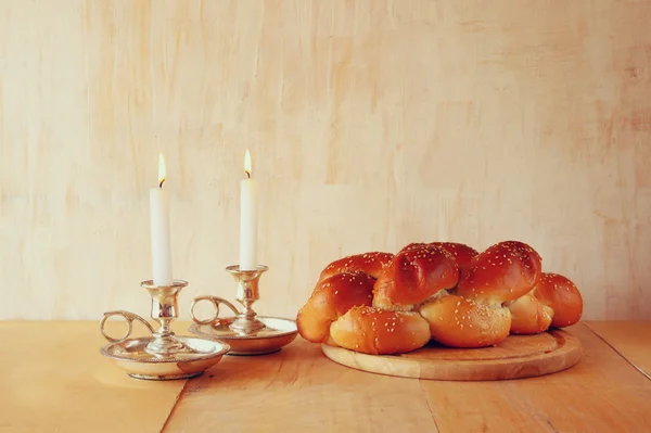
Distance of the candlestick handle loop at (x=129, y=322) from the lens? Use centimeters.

139.0 cm.

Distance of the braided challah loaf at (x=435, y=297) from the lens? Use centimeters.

139.9 cm.

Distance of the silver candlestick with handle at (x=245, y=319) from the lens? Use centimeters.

151.8 cm.

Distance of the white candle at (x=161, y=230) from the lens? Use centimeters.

136.2 cm.

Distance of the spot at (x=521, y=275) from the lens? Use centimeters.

141.1 cm.

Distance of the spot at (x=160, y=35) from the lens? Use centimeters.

168.2 cm.

